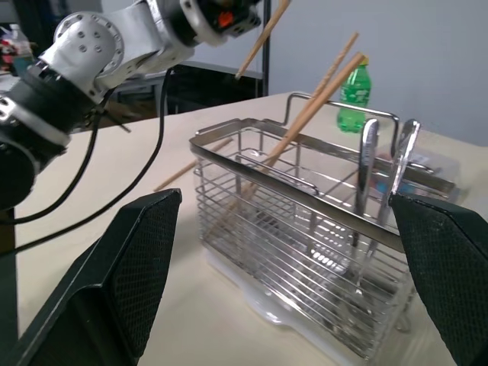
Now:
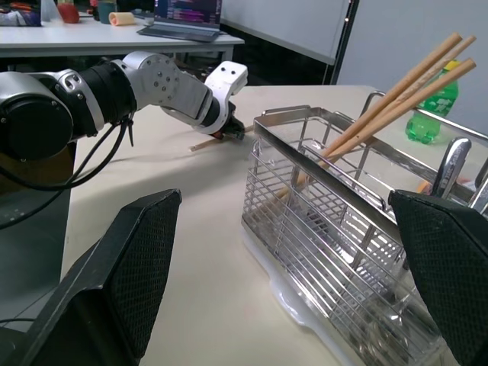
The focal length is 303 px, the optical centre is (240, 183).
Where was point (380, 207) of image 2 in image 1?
[315, 193]
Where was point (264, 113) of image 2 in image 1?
[198, 133]
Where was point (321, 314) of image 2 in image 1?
[294, 309]
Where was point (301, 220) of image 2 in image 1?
[255, 225]
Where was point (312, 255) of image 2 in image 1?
[273, 256]
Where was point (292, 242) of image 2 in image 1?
[252, 248]
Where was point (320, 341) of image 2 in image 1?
[300, 335]
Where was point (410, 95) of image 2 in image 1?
[321, 91]
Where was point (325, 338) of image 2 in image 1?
[303, 332]
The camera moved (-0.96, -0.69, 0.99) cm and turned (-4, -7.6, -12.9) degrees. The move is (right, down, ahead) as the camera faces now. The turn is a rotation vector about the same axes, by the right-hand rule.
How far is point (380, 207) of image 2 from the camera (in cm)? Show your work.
Match in image 1: (315, 193)
Lens distortion: small
With the camera's turn undone = (315, 193) rotated by (4, 7.6, 12.9) degrees = (357, 194)
Shift in x = 357 - 380 = -23 px
Pixels from centre = 357 - 240 = 117 px
Depth = (focal length * move right - pixels from centre * move ahead) / shift = (303 * (-0.96) - 117 * 0.99) / (-23) = (-290.88 - 115.83) / (-23) = -406.71 / (-23) = 17.7 cm
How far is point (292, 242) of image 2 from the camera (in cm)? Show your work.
Match in image 1: (252, 248)
Lens distortion: small
With the camera's turn undone = (252, 248) rotated by (4, 7.6, 12.9) degrees = (279, 232)
Shift in x = 279 - 292 = -13 px
Pixels from centre = 279 - 240 = 39 px
Depth = (focal length * move right - pixels from centre * move ahead) / shift = (303 * (-0.96) - 39 * 0.99) / (-13) = (-290.88 - 38.61) / (-13) = -329.49 / (-13) = 25.3 cm
